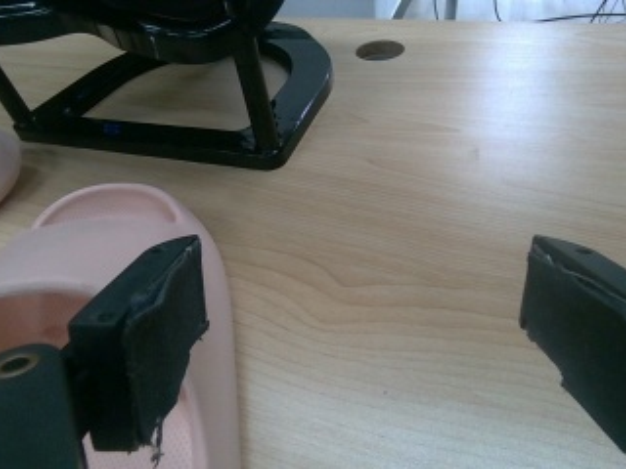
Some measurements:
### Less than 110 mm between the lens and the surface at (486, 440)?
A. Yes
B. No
B

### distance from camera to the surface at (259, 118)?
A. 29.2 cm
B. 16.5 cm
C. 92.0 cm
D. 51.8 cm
A

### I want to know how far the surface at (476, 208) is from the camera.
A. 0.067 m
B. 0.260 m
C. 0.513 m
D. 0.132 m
B

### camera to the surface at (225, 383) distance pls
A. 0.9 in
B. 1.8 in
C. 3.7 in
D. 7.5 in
D

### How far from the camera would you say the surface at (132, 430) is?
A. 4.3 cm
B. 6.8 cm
B

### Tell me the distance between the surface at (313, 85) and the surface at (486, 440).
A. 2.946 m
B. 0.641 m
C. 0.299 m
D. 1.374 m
C

